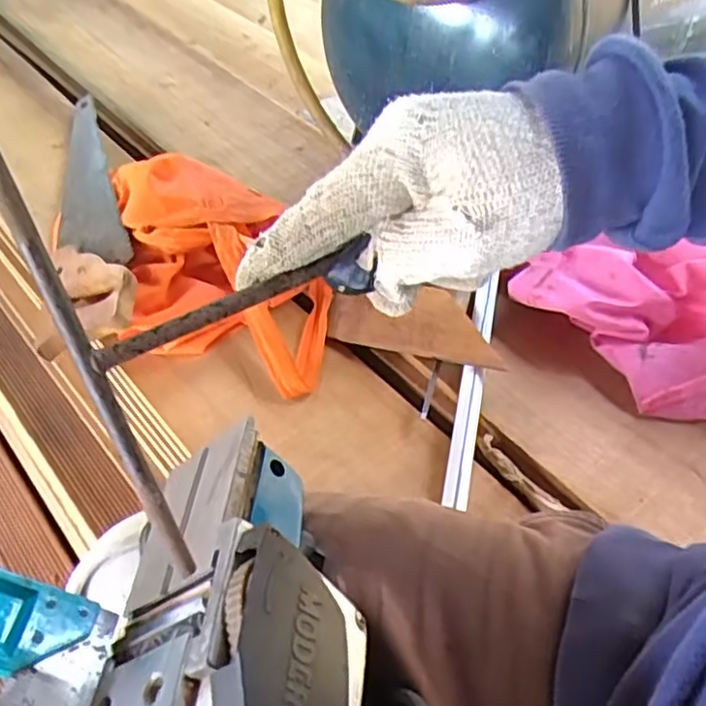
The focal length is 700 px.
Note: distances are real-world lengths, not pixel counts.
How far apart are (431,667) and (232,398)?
1.208 ft

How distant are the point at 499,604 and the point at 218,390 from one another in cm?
37.3

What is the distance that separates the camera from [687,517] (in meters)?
0.558

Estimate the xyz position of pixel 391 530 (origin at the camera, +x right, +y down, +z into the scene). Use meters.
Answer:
(0.022, 0.100, 0.393)

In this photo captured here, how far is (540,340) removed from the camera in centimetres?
68.5

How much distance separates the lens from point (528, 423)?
62.0cm

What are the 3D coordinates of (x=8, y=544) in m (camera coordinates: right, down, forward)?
(-0.424, 0.236, 0.857)

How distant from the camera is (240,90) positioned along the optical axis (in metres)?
1.078

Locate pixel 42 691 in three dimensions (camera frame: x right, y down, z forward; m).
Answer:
(-0.133, 0.145, 0.299)

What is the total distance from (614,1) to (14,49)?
3.301 ft

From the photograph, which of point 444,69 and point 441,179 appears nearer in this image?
point 441,179

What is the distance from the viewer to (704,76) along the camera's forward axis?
11.58 inches

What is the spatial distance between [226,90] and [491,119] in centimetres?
90.7

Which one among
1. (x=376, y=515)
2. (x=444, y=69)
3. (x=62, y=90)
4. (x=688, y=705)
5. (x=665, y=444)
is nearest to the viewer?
(x=688, y=705)

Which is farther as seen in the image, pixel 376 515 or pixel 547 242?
pixel 376 515

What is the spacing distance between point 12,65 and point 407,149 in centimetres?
114.1

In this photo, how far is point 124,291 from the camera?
0.655 meters

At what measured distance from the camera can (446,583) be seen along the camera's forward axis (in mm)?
364

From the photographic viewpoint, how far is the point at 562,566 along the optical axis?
0.378 m

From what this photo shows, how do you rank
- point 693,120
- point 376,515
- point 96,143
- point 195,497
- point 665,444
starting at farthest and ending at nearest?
point 96,143 > point 665,444 > point 376,515 > point 195,497 > point 693,120

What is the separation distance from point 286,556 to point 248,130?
2.748 ft

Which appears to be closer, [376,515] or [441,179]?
[441,179]

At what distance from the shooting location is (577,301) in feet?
2.119
